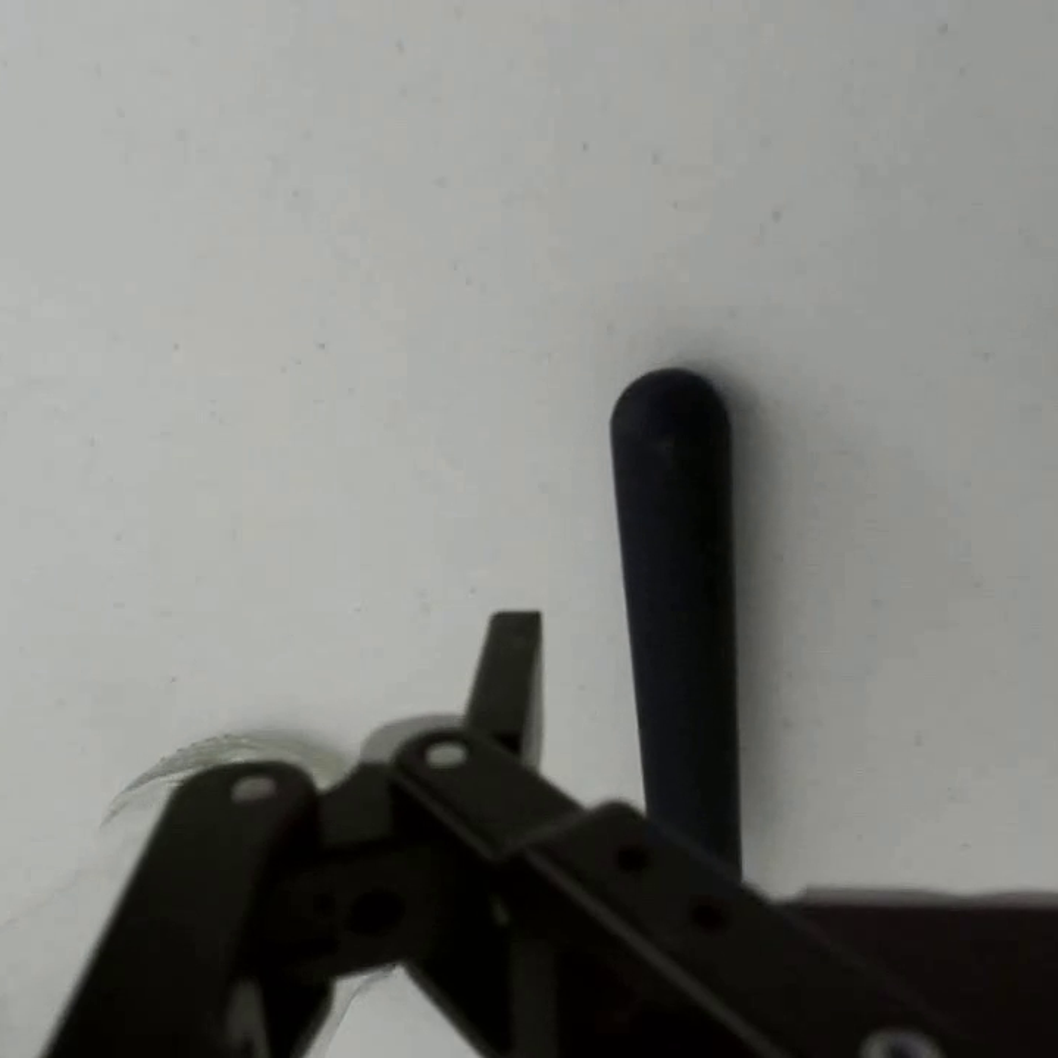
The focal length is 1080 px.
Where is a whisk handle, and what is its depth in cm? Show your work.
Position in the image: (681, 617)
Edge pixels: (627, 622), (735, 620)
Apparent span = √((735 - 627)² + (622 - 620)²) = 108 px
Real span ≈ 2.3 cm
Depth = focal length · real span / apparent span = 1080 · 2.3 / 108 = 23.0 cm
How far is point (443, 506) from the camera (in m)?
0.250
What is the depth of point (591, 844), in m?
0.093
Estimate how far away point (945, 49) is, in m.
0.182
